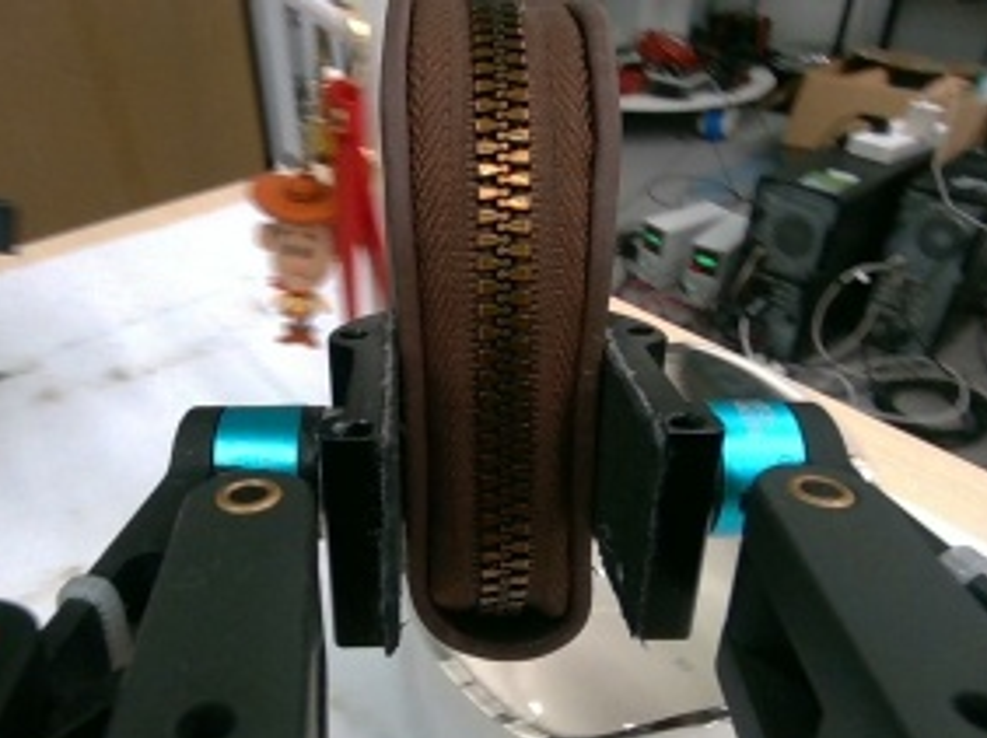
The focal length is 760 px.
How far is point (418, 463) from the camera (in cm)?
10.6
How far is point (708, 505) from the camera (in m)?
0.087
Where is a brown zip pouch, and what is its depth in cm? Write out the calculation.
Pixel: (498, 113)
Edge pixels: (397, 328), (600, 328)
Size in the image = 600 - 397 = 203 px
Physical size ≈ 2.7 cm
Distance from the camera = focal length × physical size / size in the image = 760 × 2.7 / 203 = 10.1 cm
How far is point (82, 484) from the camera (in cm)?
35.7
